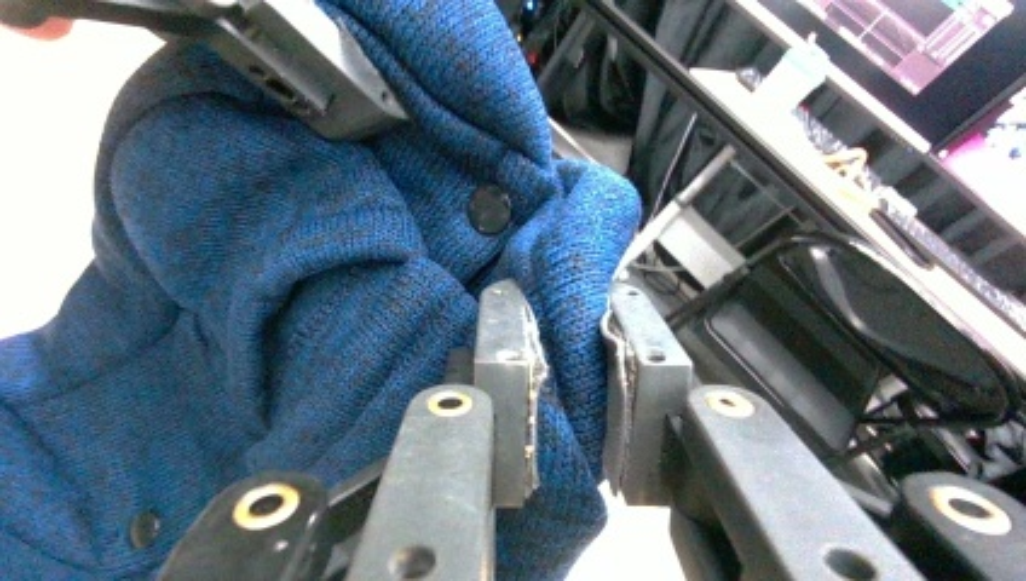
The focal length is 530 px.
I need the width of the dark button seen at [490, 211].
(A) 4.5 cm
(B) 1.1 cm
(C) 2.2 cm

(B) 1.1 cm

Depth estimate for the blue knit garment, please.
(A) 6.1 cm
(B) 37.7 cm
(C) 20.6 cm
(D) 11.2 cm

(D) 11.2 cm

